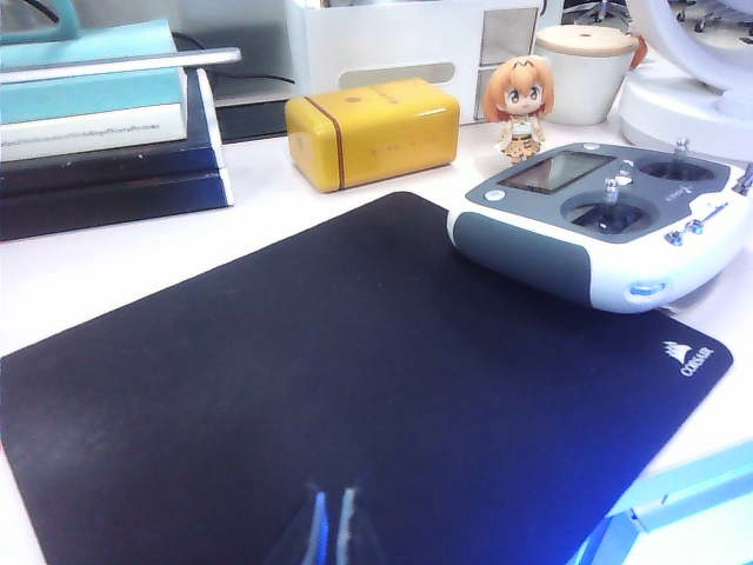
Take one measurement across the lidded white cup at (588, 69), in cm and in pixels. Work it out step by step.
Actual span: about 10.6 cm
Edges: (588, 26), (588, 124)
Span in the image = 124 - 26 = 98 px
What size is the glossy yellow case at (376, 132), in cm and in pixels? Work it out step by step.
Actual span: about 15.5 cm
Edges: (289, 148), (458, 119)
Span in the image = sqrt((458 - 289)^2 + (148 - 119)^2) = 171 px
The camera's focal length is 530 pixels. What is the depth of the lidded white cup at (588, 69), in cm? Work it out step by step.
Depth = focal length * actual span / span in the image = 530 * 10.6 / 98 = 57.3 cm
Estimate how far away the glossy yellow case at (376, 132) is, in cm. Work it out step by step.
Depth = focal length * actual span / span in the image = 530 * 15.5 / 171 = 48.0 cm
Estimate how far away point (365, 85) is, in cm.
52.3
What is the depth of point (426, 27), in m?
0.506
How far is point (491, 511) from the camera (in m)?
0.224
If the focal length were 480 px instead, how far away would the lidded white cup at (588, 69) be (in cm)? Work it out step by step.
Depth = focal length * actual span / span in the image = 480 * 10.6 / 98 = 51.9 cm
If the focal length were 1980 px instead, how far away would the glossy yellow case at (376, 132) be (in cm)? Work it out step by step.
Depth = focal length * actual span / span in the image = 1980 * 15.5 / 171 = 179.5 cm
